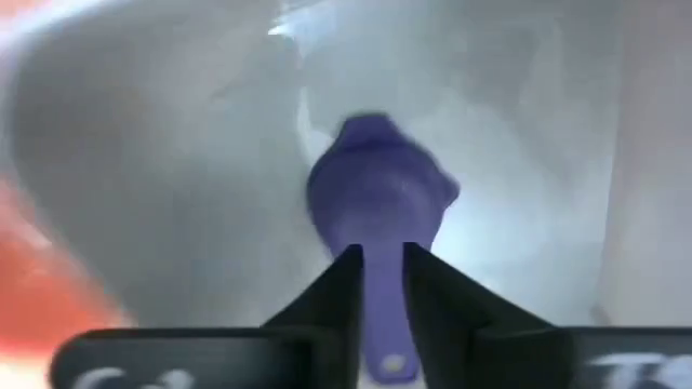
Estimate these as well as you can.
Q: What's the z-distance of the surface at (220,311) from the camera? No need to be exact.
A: 18 cm
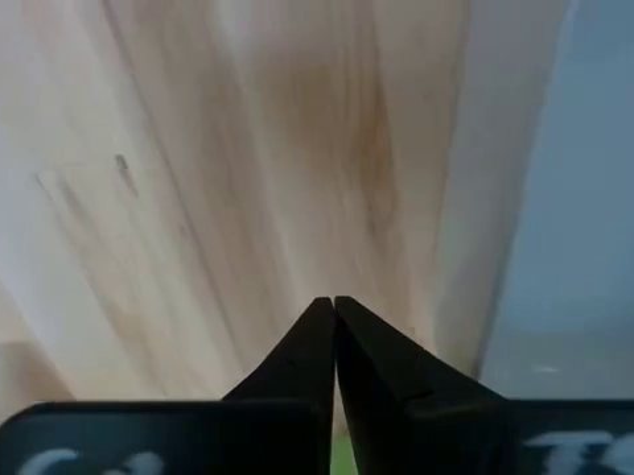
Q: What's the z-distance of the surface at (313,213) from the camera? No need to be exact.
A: 15 cm
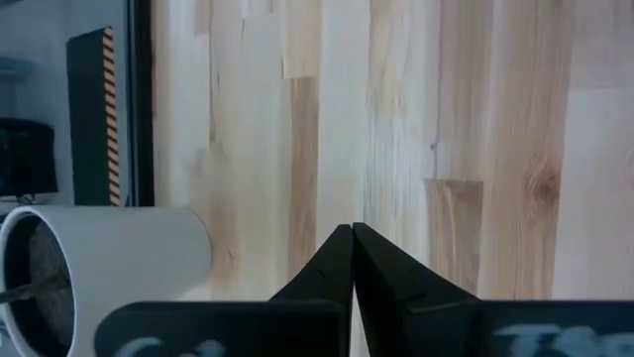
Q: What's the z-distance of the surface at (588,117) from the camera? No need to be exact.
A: 19 cm
